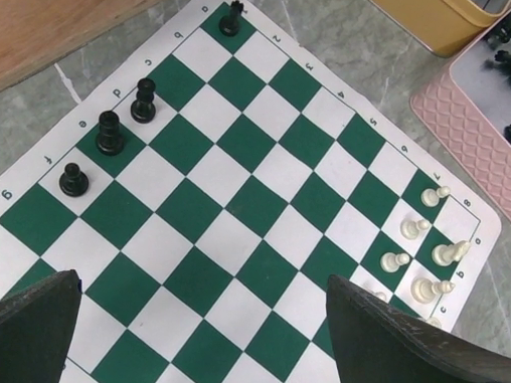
In which lateral direction, left or right, does the black pawn located at (141, 107) sit relative to the gripper? -> Aligning the TCP with the black pawn located at (141, 107) requires a shift to the left.
Relative to where the hand is now, is the black chessmen located at (109, 139) left or right? -> To bring the tool in line with the black chessmen located at (109, 139), nudge it left.
Compute the lateral displacement of the board located at (253, 195) from the center of the fingertips. -> The side offset from the fingertips to the board located at (253, 195) works out to 0.031 m to the right.
Along the approach axis, how far is the black chessmen located at (109, 139) ahead of the jaws? -> Counting only the direction the gripper points, the black chessmen located at (109, 139) is ahead of the jaw tips by 0.159 m.
Please estimate how far the board located at (253, 195) lies ahead of the gripper tips along its pointing axis. -> Along the gripper's pointing direction, the board located at (253, 195) lies ahead of the fingertips by 0.153 m.
how far ahead of the gripper tips is the black pawn located at (141, 107) along its axis -> Along where the gripper points, the separation between its tips and the black pawn located at (141, 107) is 0.189 m.
